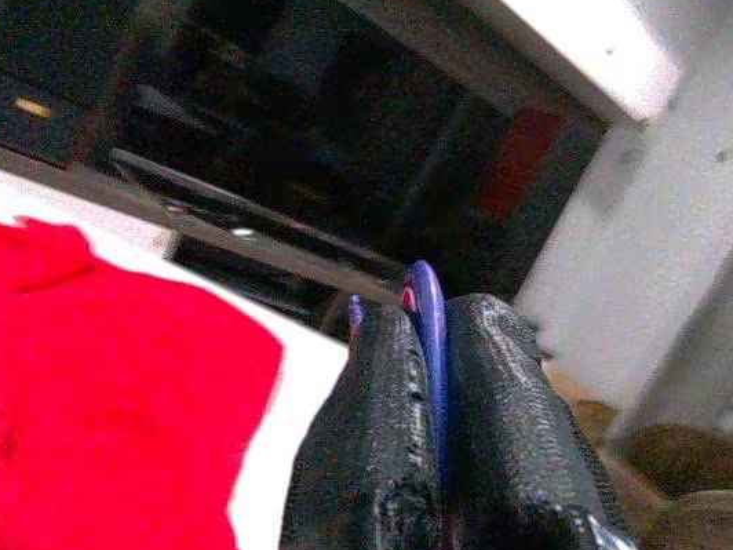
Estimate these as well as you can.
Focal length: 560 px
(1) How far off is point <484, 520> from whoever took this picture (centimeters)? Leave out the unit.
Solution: 6.0
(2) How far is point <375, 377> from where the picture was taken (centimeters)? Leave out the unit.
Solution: 6.8
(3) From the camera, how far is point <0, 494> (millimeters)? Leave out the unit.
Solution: 219
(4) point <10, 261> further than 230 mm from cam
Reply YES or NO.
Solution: YES
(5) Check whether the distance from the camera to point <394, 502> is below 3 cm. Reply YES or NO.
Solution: NO
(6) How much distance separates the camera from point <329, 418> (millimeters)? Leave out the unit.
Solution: 67
